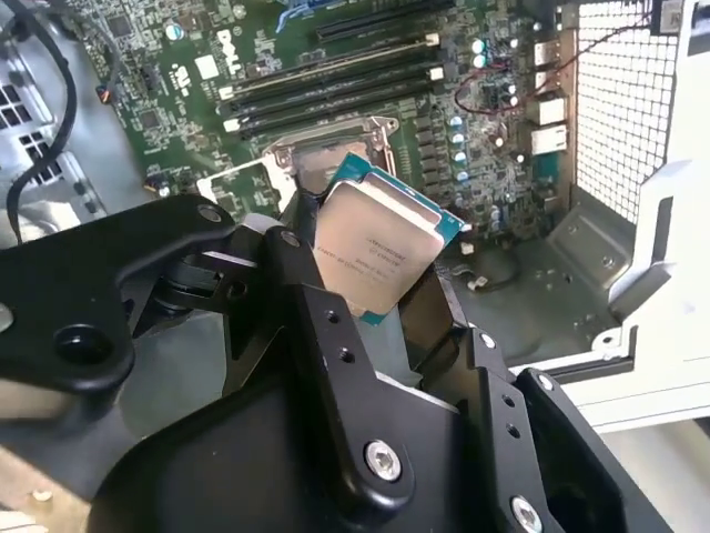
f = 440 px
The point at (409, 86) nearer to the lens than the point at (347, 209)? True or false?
false
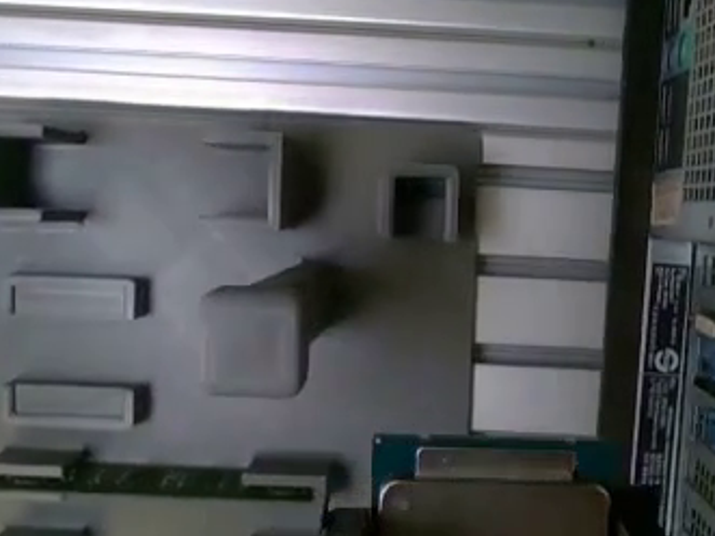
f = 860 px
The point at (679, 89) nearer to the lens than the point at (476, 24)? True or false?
true
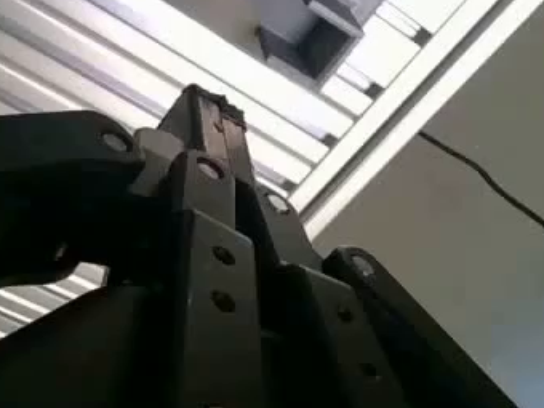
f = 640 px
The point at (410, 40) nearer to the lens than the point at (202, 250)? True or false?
false
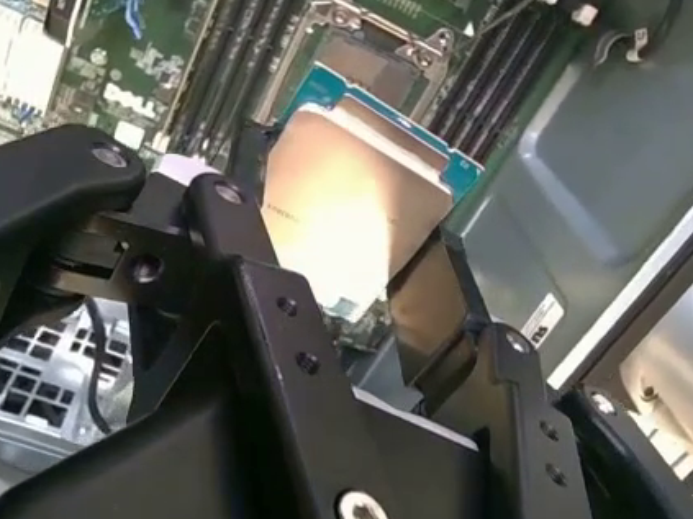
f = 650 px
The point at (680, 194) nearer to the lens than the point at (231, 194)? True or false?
false
